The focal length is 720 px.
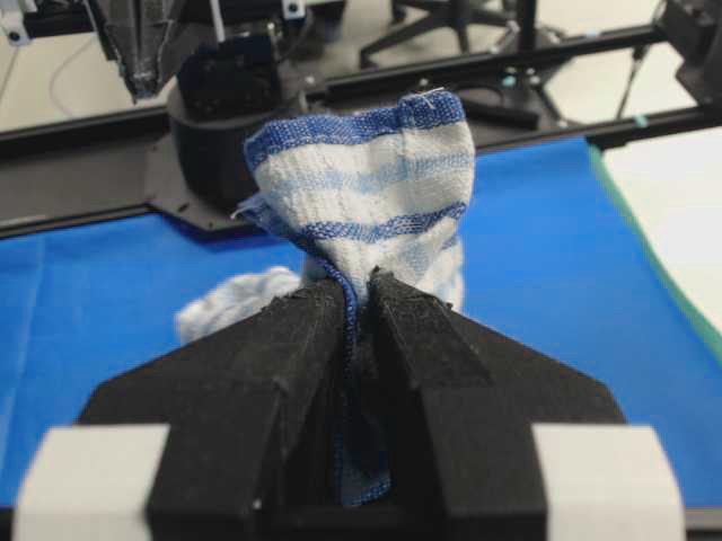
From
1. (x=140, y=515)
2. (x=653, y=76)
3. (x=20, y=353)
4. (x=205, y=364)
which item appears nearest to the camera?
(x=140, y=515)

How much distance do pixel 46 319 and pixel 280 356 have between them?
545 millimetres

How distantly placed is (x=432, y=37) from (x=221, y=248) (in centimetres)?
190.2

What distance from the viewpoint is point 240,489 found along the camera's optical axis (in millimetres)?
74

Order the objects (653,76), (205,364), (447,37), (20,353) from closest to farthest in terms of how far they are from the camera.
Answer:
(205,364) → (20,353) → (653,76) → (447,37)

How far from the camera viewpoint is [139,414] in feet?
0.296

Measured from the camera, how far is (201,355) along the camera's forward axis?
10.6 centimetres

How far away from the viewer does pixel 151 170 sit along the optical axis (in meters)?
0.706

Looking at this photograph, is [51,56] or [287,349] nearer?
[287,349]

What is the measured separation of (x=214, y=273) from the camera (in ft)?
2.017

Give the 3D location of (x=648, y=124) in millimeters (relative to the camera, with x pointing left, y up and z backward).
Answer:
(-292, 137, -697)

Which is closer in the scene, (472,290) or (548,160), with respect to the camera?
(472,290)

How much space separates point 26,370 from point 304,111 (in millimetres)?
326

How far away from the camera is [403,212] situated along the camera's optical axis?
165mm

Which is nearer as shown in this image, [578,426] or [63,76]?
[578,426]

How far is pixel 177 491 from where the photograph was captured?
0.243ft

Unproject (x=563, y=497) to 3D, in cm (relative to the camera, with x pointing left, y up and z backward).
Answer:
(-2.1, -2.3, -7.1)

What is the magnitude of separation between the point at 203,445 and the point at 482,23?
237.9cm

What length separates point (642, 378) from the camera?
496 mm

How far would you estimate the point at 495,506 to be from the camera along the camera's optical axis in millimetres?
71

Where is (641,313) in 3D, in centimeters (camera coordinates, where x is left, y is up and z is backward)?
(-22.0, -3.6, -53.7)

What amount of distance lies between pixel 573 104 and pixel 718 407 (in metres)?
0.408

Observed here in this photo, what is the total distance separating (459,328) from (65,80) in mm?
2561
